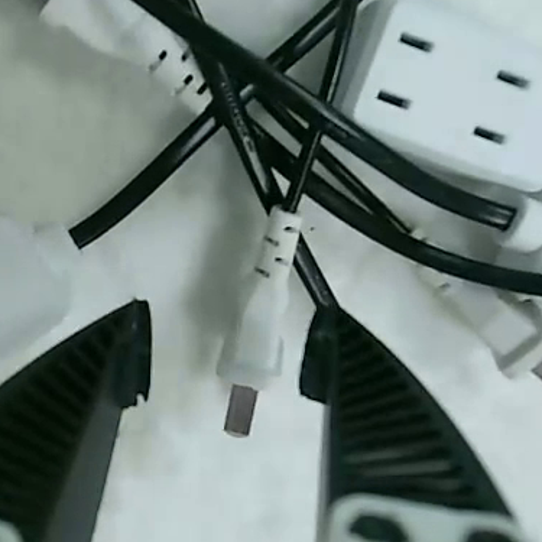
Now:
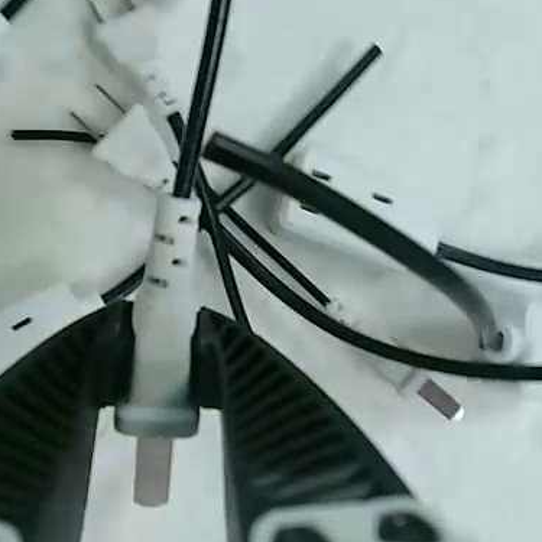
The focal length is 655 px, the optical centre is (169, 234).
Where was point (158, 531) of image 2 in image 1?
[161, 520]
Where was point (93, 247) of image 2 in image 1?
[57, 156]
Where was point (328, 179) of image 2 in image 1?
[428, 51]
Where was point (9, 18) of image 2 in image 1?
out of view
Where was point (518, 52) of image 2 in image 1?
out of view
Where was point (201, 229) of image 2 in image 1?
[218, 132]
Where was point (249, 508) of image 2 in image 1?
on the gripper
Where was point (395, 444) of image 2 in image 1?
[480, 417]
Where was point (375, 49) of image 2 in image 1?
out of view
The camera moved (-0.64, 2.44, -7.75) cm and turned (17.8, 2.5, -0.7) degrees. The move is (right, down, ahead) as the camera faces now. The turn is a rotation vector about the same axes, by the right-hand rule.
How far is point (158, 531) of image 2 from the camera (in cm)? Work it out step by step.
Same point in image 1: (161, 520)
Lens distortion: small
Without the rotation = (161, 520) rotated by (-17.8, -2.5, 0.7) degrees = (121, 812)
Disparity in y = 812 - 531 = 281 px
Pixels from centre = 812 - 234 = 578 px
Depth = (focal length * move down - pixels from centre * move ahead) / disparity = (655 * 2.44 - 578 * (-7.75)) / 281 = (1598.2 - (-4479.5)) / 281 = 6077.7 / 281 = 21.6 cm
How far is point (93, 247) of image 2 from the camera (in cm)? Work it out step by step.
Same point in image 1: (57, 156)
Lens distortion: small
Without the rotation = (57, 156) rotated by (-17.8, -2.5, 0.7) degrees = (25, 360)
Disparity in y = 360 - 247 = 113 px
Pixels from centre = 360 - 234 = 126 px
Depth = (focal length * move down - pixels from centre * move ahead) / disparity = (655 * 2.44 - 126 * (-7.75)) / 113 = (1598.2 - (-976.5)) / 113 = 2574.7 / 113 = 22.8 cm
